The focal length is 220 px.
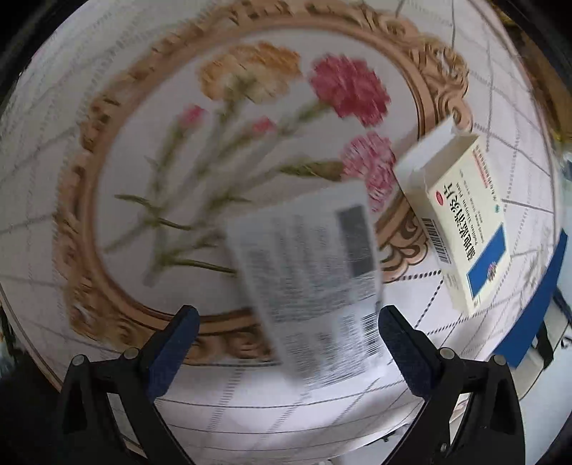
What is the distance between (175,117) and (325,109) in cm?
8.4

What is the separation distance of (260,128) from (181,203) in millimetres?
58

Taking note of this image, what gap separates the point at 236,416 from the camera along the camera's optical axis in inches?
6.40

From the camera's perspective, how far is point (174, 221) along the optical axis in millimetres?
110

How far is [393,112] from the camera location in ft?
0.376

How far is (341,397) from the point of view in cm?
17.2

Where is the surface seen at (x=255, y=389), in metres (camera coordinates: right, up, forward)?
(-0.028, -0.124, 0.154)

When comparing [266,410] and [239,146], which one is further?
[266,410]

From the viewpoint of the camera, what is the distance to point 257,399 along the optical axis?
6.24 inches

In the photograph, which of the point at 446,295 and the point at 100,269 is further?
the point at 446,295

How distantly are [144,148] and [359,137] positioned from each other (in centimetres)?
12.4

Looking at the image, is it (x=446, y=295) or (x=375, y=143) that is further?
(x=446, y=295)

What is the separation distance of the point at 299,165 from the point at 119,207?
10.8cm

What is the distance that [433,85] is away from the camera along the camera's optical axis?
114 millimetres

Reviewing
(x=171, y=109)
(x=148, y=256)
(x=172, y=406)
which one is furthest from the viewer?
(x=172, y=406)

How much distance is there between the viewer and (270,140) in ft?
0.354

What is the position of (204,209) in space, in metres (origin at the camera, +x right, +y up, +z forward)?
(-0.045, 0.018, 0.112)

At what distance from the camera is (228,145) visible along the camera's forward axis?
104mm

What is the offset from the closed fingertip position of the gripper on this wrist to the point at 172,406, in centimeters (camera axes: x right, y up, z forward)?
(-11.3, -12.5, 1.7)

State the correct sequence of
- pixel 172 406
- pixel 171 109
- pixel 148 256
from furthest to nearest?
pixel 172 406 → pixel 148 256 → pixel 171 109

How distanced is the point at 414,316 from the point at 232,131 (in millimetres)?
195

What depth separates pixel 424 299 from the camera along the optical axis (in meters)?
0.157

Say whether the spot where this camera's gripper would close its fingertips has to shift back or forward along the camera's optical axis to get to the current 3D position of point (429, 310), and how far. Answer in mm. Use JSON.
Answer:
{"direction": "forward", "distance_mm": 32}

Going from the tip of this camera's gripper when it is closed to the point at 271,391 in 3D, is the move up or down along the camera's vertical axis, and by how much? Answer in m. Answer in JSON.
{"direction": "down", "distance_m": 0.092}

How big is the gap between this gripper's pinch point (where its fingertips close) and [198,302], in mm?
56

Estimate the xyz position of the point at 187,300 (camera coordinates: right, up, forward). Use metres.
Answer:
(-0.063, -0.036, 0.123)

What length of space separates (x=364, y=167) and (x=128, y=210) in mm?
142
